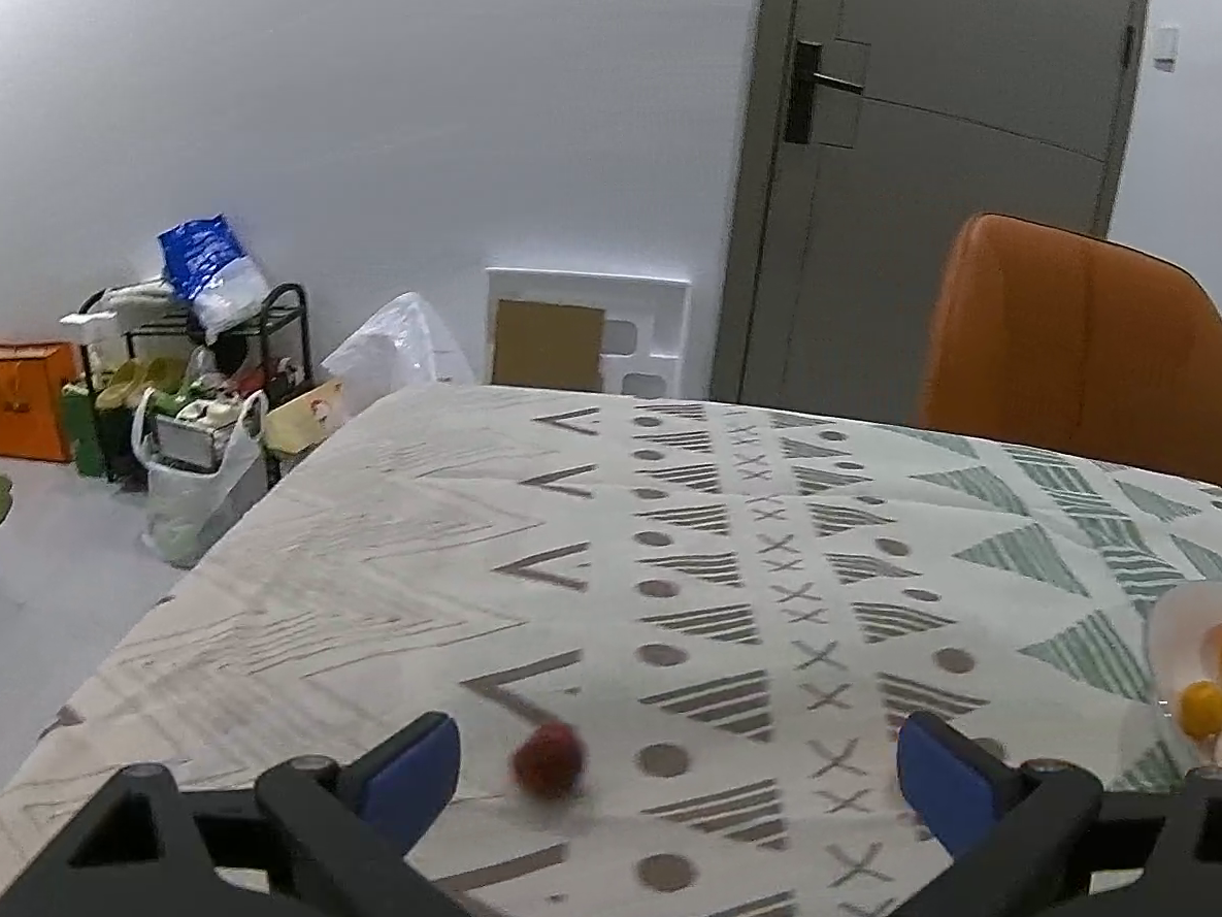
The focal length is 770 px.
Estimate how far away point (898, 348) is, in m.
1.692
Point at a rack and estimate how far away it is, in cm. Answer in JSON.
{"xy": [286, 305], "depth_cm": 159.6}
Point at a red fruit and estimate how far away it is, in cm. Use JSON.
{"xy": [549, 761], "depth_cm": 23.2}
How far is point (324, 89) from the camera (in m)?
1.377
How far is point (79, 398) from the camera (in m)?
1.545
